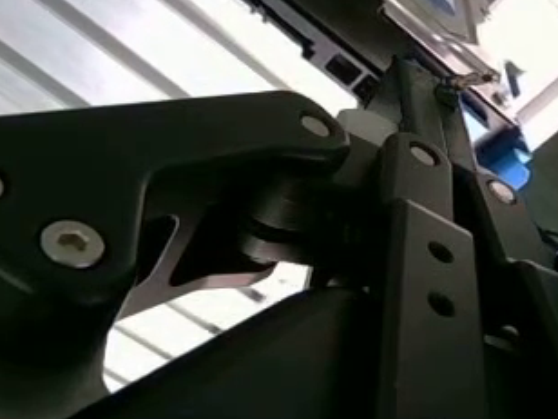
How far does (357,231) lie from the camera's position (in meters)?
0.11

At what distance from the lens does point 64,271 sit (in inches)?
2.91

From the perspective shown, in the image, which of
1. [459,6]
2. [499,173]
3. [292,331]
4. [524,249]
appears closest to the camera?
[292,331]

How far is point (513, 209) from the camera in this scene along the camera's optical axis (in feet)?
0.38

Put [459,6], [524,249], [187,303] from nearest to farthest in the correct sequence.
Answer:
[524,249] < [459,6] < [187,303]

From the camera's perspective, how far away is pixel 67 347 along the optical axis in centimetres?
7.7

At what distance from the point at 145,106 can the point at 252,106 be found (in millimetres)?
17

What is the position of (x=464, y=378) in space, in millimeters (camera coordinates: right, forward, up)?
(19, 74, -17)

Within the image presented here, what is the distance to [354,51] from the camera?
6.62 inches

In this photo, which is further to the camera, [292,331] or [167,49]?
[167,49]

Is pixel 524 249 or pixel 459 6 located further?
pixel 459 6

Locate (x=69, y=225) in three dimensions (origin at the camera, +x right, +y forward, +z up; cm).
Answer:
(-2.2, 7.8, -0.2)

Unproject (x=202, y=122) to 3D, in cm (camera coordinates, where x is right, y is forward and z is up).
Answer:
(-1.1, 10.1, 1.2)

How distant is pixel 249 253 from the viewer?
11.3cm

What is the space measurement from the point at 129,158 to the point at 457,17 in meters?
0.13

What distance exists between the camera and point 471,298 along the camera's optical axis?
8.6cm

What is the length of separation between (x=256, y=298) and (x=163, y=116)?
13.43 inches

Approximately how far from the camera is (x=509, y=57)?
32.1 cm

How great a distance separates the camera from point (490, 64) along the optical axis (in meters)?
0.18

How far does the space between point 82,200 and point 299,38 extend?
0.10 metres

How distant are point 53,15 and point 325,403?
0.31m

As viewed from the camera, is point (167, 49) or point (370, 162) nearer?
point (370, 162)

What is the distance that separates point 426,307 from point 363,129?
0.05 metres
